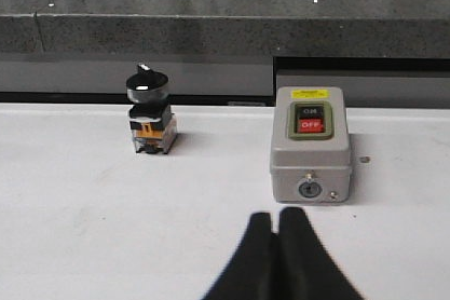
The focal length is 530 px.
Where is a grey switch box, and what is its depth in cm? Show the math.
Position in the image: (312, 149)
Edges: (271, 145), (350, 145)
Span in the image = 350 - 271 = 79 px
True span ~ 5.6 cm
Depth = focal length * true span / span in the image = 530 * 5.6 / 79 = 37.6 cm
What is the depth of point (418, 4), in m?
0.500
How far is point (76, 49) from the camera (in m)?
0.505
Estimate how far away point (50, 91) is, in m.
0.550
